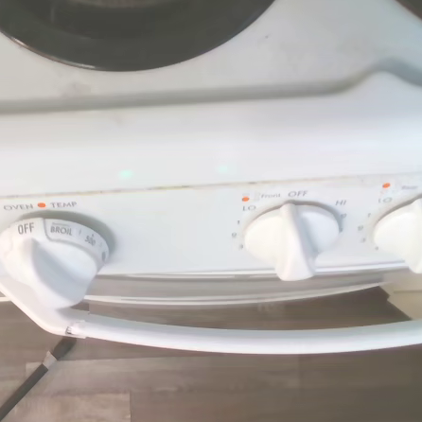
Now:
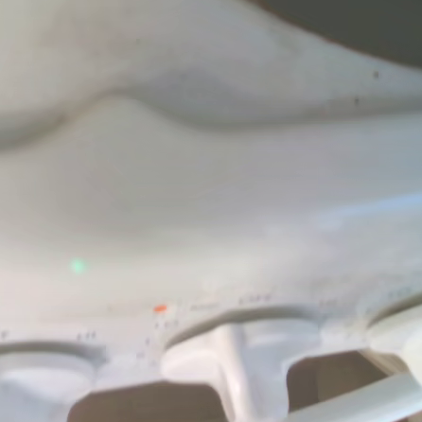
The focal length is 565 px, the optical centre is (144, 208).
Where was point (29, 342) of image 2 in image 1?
[313, 201]
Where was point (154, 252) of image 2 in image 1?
[396, 141]
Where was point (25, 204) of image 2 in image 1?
[339, 116]
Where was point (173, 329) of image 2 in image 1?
[387, 205]
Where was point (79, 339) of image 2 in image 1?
[336, 205]
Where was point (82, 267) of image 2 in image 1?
[360, 147]
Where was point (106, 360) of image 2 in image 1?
[343, 227]
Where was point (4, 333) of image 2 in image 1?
[304, 192]
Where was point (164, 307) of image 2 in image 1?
[388, 184]
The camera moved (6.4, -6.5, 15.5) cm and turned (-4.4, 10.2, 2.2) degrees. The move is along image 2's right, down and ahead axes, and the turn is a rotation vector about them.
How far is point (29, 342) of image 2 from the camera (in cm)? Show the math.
Same point in image 1: (313, 201)
Lens distortion: small
Without the rotation = (313, 201) rotated by (4.4, -10.2, -2.2) degrees = (207, 154)
Parallax in y = 154 - 342 = -188 px
Pixels from centre = 154 - 208 = -54 px
Depth = (focal length × move down - pixels from centre × move ahead) / parallax = (565 × (-6.5) - (-54) × 15.5) / (-188) = (-3672.5 - (-837)) / (-188) = -2835.5 / (-188) = 15.1 cm
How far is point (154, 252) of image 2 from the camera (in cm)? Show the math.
Same point in image 1: (396, 141)
Lens distortion: small
Without the rotation = (396, 141) rotated by (4.4, -10.2, -2.2) degrees = (282, 94)
Parallax in y = 94 - 252 = -158 px
Pixels from centre = 94 - 208 = -114 px
Depth = (focal length × move down - pixels from centre × move ahead) / parallax = (565 × (-6.5) - (-114) × 15.5) / (-158) = (-3672.5 - (-1767)) / (-158) = -1905.5 / (-158) = 12.1 cm
